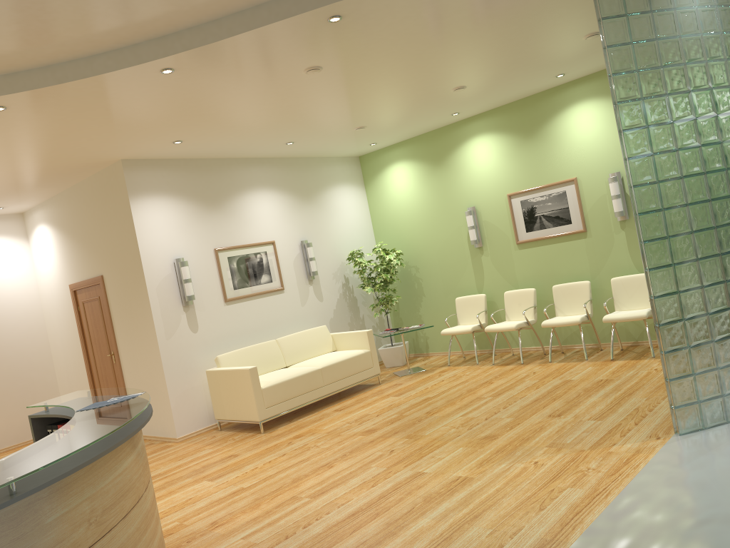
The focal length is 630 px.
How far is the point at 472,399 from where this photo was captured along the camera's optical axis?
264 inches

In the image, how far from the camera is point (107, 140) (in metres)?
6.42

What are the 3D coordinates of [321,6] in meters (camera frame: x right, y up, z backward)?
(-0.29, 1.77, -4.18)

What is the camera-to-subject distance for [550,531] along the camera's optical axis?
346 cm

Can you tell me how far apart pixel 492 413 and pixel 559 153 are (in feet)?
12.3

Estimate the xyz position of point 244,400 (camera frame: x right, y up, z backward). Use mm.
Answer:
(-1348, -1420, -7094)

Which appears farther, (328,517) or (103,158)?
(103,158)

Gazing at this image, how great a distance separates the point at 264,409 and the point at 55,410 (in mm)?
3095

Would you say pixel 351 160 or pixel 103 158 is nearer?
pixel 103 158

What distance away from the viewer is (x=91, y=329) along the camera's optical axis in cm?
851

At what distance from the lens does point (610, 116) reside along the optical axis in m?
7.58

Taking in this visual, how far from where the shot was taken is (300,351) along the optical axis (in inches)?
329

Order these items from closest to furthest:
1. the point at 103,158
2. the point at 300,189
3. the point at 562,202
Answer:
the point at 103,158, the point at 562,202, the point at 300,189

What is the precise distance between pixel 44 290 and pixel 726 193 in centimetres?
881

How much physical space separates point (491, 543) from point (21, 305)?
8.26 meters

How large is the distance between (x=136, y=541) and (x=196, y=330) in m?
4.97

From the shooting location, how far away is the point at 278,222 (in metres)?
8.90

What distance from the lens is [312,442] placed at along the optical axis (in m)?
6.22

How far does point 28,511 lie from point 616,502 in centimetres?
303

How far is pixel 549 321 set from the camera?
772cm

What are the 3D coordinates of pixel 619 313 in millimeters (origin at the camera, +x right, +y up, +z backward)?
(2926, -456, -7280)

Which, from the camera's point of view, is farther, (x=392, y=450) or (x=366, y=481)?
(x=392, y=450)

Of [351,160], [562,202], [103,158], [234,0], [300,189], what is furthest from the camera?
[351,160]
